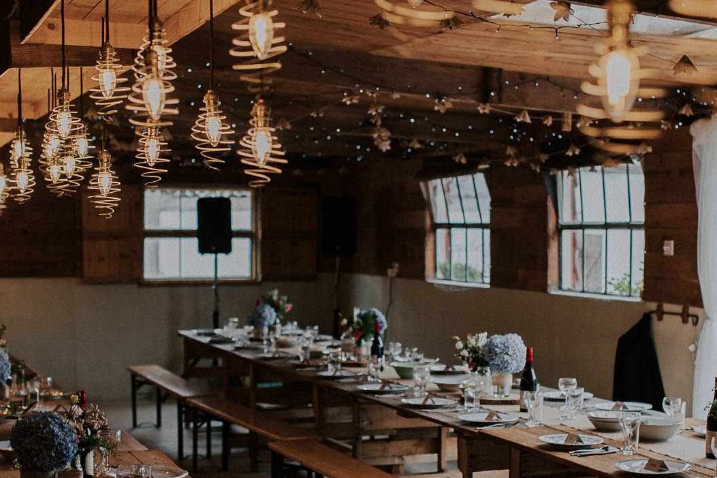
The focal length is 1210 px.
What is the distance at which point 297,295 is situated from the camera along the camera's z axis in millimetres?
15756

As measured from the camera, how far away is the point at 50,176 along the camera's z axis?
21.5ft

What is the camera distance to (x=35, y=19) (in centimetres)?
460

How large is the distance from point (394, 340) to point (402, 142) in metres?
2.32

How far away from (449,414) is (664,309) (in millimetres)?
3445

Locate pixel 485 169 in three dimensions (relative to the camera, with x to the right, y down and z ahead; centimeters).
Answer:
(126, -68, 1201)

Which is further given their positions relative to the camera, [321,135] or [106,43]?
[321,135]

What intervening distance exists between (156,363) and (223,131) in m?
10.7

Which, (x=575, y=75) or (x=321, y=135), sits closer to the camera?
(x=575, y=75)

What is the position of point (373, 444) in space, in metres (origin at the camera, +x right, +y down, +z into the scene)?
(0.10, 1.31, 7.69)

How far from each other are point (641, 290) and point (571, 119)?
1556 mm

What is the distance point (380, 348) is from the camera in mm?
9034

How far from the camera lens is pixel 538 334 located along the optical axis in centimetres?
1104

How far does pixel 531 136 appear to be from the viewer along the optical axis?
429 inches

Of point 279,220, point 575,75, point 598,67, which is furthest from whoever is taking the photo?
point 279,220

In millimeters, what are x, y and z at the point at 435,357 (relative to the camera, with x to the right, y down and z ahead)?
(794, 1226, 12451)

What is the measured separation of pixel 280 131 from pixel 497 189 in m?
2.23

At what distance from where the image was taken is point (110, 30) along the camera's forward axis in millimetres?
5107

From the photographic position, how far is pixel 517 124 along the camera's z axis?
36.4 ft

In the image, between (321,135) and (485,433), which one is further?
(321,135)

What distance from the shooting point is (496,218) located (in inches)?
470

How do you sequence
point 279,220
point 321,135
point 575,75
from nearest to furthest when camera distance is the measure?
point 575,75
point 321,135
point 279,220

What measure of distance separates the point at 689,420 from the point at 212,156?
775cm
